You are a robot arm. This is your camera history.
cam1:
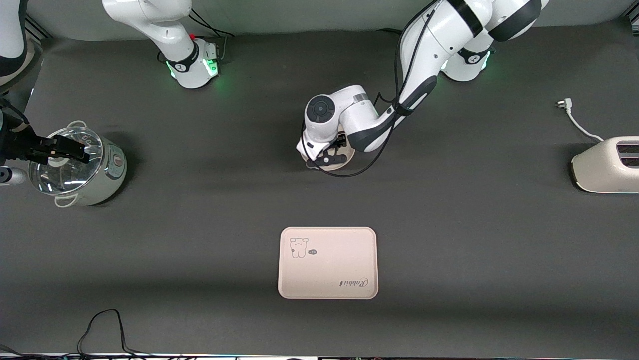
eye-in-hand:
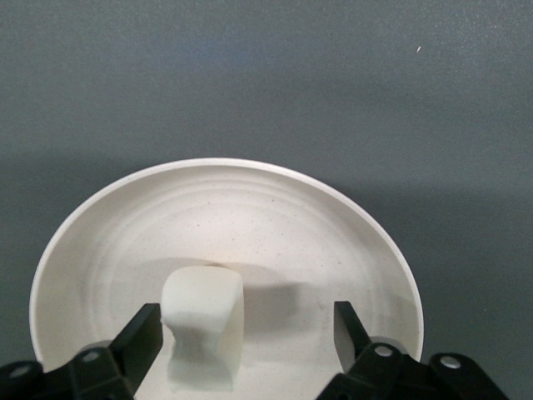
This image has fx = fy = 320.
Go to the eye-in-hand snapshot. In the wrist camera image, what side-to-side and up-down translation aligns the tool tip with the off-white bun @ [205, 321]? 18 mm left and 12 mm up
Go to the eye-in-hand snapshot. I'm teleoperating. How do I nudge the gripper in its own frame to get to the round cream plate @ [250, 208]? 1 mm right, 59 mm up and 5 mm forward
